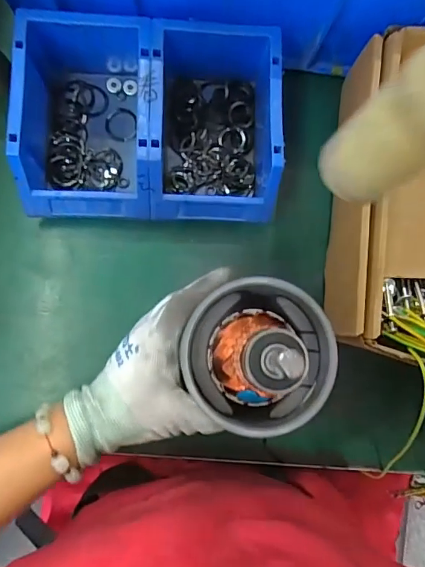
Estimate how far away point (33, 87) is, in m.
0.35
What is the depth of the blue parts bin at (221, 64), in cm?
39.9
